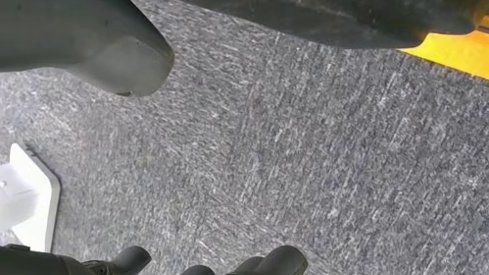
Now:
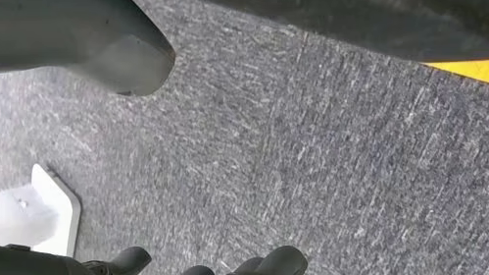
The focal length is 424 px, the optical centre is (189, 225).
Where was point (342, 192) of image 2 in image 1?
[317, 174]
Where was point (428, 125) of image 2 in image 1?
[399, 109]
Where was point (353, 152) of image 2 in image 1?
[328, 135]
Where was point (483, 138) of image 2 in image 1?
[450, 123]
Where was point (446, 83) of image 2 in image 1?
[417, 69]
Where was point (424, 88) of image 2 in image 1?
[396, 73]
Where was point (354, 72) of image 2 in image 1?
[330, 55]
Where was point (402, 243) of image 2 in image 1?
[372, 223]
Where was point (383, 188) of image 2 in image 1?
[356, 170]
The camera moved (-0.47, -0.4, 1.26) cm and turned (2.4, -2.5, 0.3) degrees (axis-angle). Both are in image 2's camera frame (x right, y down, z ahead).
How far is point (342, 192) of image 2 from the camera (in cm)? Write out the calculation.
In image 1: (317, 174)
Lens distortion: small
Corrected for the turn = (317, 174) rotated by (-2.4, 2.5, -0.3) degrees = (337, 191)
Disparity in x = 337 - 342 = -5 px, too small to triangulate
Depth ≈ 65.2 cm
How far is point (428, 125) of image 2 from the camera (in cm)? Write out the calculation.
In image 1: (399, 109)
Lens distortion: small
Corrected for the turn = (399, 109) rotated by (-2.4, 2.5, -0.3) degrees = (420, 124)
Disparity in x = 420 - 428 = -8 px, too small to triangulate
Depth ≈ 55.8 cm
